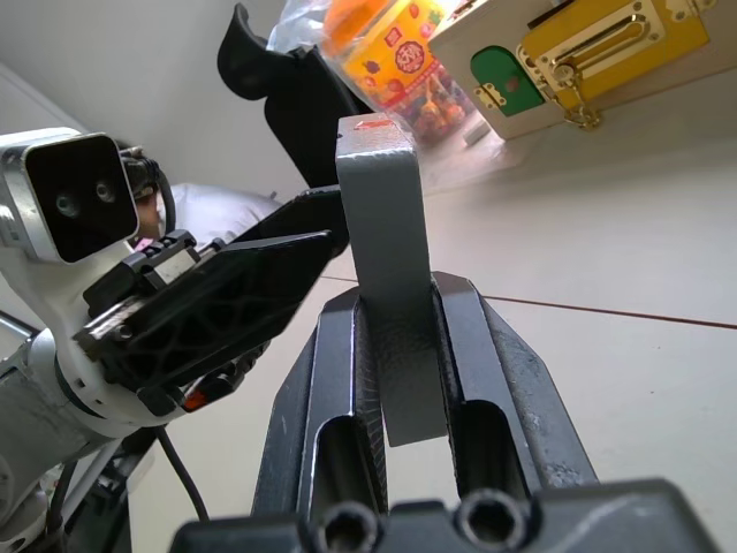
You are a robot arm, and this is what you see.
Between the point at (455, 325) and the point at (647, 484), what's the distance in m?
0.035 m.
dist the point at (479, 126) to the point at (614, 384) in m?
0.368 m.
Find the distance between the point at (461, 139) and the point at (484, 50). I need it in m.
0.179 m.
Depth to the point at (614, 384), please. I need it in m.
0.216 m.
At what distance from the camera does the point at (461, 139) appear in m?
0.553 m.
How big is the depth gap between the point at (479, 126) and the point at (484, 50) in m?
0.133 m.
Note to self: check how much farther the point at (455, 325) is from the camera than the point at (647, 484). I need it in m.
0.027 m.
